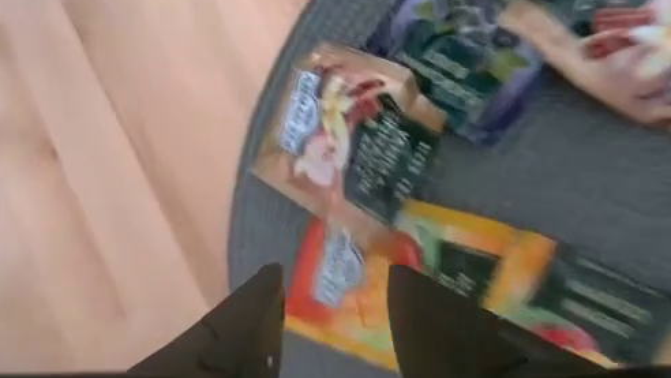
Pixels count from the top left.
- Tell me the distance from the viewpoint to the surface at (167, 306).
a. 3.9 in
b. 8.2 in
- b.
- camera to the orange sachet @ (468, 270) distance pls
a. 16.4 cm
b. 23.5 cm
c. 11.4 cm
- a.
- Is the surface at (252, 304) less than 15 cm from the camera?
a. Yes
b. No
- a.
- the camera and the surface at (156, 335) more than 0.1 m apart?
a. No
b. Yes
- b.
